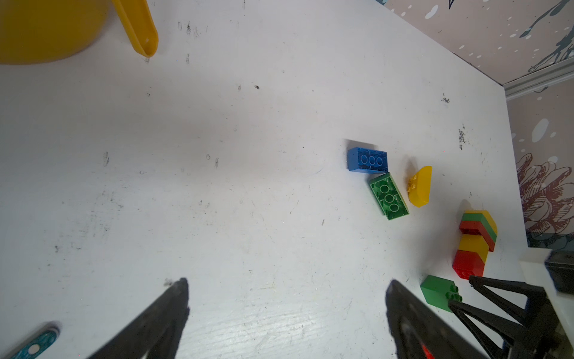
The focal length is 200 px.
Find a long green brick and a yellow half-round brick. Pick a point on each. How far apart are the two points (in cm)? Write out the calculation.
Long green brick: pixel (389, 196), depth ≈ 31.7 cm
Yellow half-round brick: pixel (420, 187), depth ≈ 33.9 cm
Difference across the image ≈ 6.6 cm
Depth difference = 33.9 - 31.7 = 2.2 cm
Total distance = √(difference across the image² + depth difference²) = √(6.6² + 2.2²) = 7.0 cm
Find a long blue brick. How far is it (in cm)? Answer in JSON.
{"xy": [368, 159], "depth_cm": 30.4}
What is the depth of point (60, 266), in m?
0.17
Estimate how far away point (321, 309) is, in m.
0.26
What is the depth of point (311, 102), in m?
0.30
